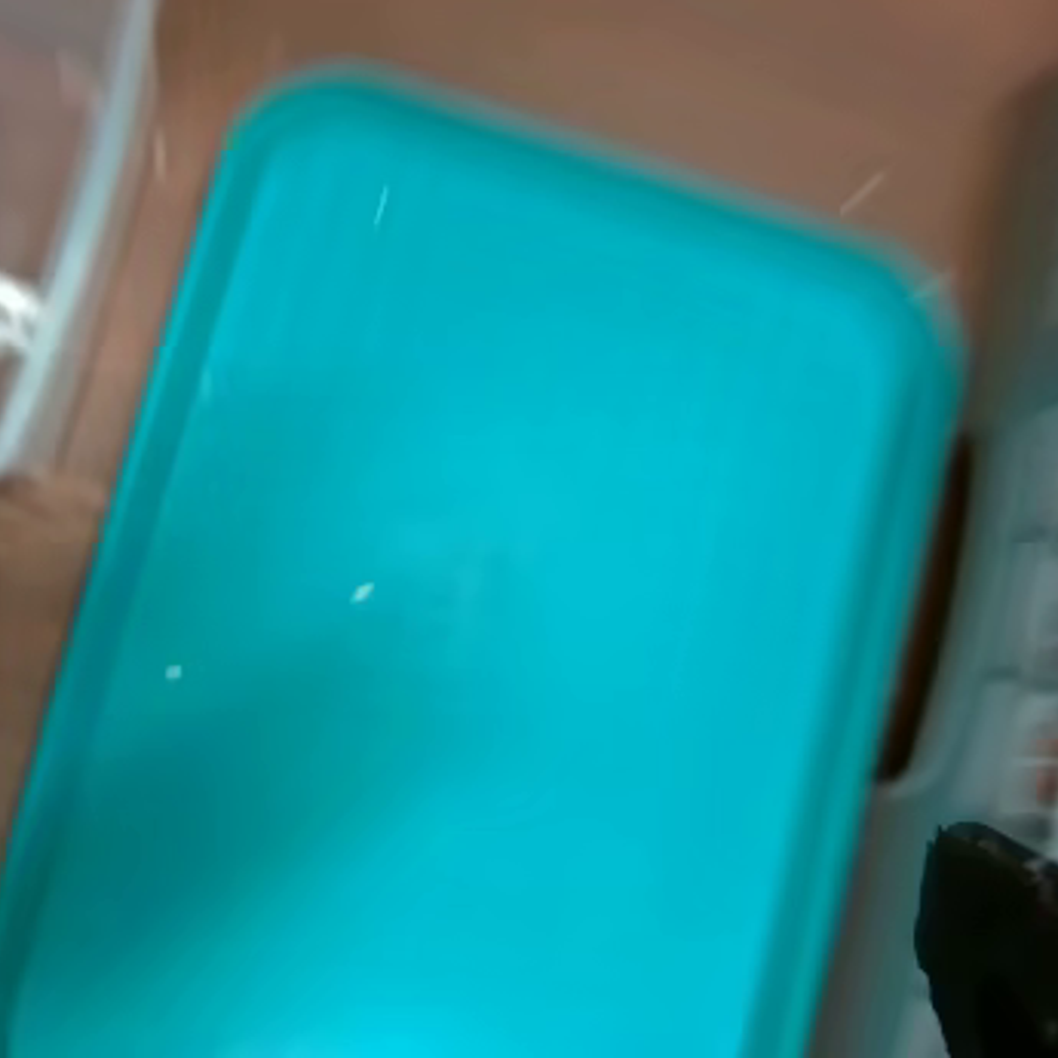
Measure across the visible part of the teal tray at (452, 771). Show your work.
Physical size ≈ 30.8 cm
Edges: (101, 548), (872, 740)
Apparent size = √((872 − 101)² + (740 − 548)²) = 795 px
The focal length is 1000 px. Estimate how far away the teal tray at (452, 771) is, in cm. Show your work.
Depth = focal length × physical size / apparent size = 1000 × 30.8 / 795 = 38.7 cm
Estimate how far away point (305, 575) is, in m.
0.376
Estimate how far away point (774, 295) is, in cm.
41.5
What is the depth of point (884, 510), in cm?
40.9
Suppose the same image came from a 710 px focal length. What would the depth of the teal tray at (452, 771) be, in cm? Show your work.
Depth = focal length × physical size / apparent size = 710 × 30.8 / 795 = 27.5 cm
